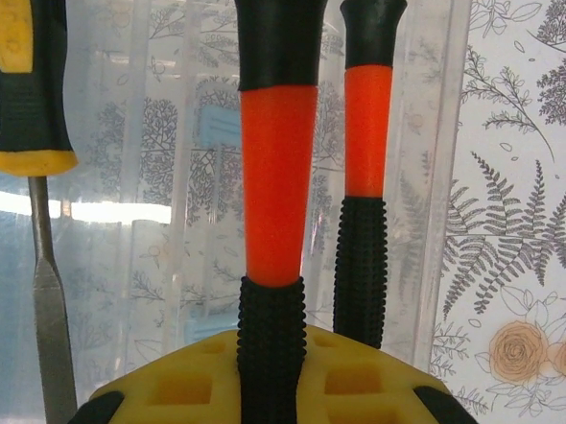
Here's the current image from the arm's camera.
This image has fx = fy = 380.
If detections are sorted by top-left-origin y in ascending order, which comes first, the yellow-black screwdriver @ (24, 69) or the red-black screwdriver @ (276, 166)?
The yellow-black screwdriver.
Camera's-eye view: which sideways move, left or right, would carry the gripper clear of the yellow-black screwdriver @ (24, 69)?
Right.
